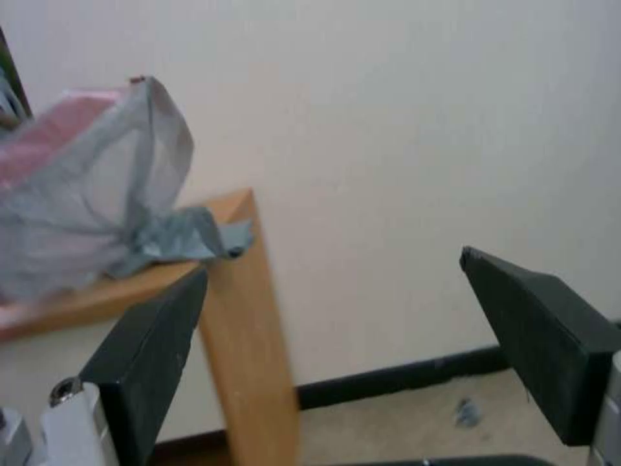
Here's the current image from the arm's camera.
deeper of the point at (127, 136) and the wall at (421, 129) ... The wall at (421, 129)
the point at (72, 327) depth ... 368 millimeters
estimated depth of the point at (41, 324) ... 361 millimeters
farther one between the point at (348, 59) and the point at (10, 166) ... The point at (348, 59)
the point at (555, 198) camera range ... 643 millimeters
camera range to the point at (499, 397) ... 694 millimeters
